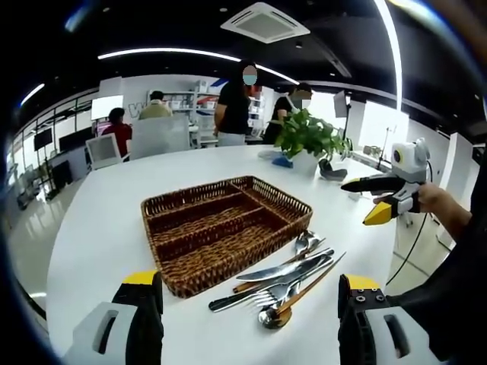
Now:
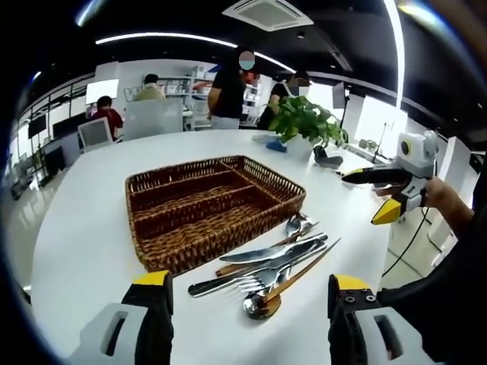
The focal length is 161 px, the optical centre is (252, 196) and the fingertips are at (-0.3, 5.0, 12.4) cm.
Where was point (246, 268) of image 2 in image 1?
[260, 285]
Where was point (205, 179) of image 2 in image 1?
[217, 201]
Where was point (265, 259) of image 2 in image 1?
[277, 276]
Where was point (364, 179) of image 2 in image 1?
[362, 187]
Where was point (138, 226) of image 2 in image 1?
[159, 250]
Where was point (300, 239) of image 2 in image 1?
[308, 256]
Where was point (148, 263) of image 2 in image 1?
[172, 284]
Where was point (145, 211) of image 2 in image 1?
[162, 234]
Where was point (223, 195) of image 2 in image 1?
[236, 218]
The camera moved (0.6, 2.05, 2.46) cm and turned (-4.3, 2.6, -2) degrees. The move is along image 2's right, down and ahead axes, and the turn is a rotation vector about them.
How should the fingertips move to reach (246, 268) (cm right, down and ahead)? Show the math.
Match in image 1: (260, 285)
Lens distortion: too large to triangulate
Depth ~ 21.7 cm
Right of the camera ~ -0.8 cm
Down from the camera ~ 10.5 cm
From the fingertips = (right, down, depth) - fingertips = (-0.8, 10.5, 21.7) - (-0.3, 5.0, 12.4) = (-0.5, 5.5, 9.3) cm
Between the fingers? no
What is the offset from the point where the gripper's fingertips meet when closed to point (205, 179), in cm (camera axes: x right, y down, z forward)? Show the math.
Match in image 1: (217, 201)
Lens distortion: small
Corrected for the turn = (217, 201) rotated by (4.3, -2.6, 2) degrees = (209, 188)
Parallax in y = 188 - 179 = 9 px, too small to triangulate
Depth ~ 34.8 cm
Right of the camera ~ -10.6 cm
Down from the camera ~ -3.9 cm
From the fingertips = (right, down, depth) - fingertips = (-10.6, -3.9, 34.8) - (-0.3, 5.0, 12.4) = (-10.3, -8.9, 22.4) cm
Between the fingers? no
